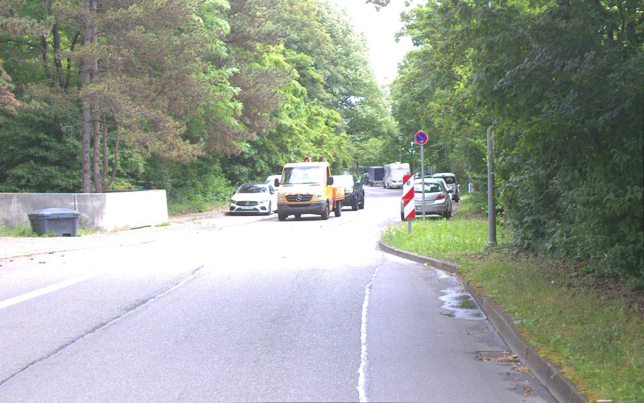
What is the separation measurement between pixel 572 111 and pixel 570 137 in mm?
1020

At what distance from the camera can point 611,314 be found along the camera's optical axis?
1045cm

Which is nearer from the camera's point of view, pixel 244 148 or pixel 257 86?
pixel 257 86

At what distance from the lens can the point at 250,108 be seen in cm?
4628

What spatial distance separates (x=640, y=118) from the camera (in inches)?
453

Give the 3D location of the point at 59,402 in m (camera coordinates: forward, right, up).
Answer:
(7.97, -1.81, -1.41)

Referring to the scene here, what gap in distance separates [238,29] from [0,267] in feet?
85.4

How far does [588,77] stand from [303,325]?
3880 mm

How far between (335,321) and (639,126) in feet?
12.4

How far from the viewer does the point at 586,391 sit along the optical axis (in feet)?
24.7

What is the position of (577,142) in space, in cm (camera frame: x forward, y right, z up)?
(1399, 313, 67)

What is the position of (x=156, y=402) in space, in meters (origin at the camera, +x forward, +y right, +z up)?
(8.00, -1.14, -1.41)

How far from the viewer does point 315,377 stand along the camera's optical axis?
29.6 ft

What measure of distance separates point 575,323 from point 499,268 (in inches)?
251

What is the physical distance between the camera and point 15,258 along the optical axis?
72.6ft

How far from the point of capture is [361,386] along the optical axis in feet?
28.7

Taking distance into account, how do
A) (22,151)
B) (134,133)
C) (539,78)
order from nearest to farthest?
(539,78)
(134,133)
(22,151)

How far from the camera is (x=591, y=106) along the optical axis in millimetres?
11943

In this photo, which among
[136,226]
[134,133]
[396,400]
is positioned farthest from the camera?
[134,133]

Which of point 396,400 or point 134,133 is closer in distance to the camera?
point 396,400

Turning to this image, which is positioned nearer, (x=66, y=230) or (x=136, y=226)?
(x=66, y=230)

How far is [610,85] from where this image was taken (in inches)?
444

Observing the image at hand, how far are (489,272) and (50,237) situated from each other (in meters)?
14.3
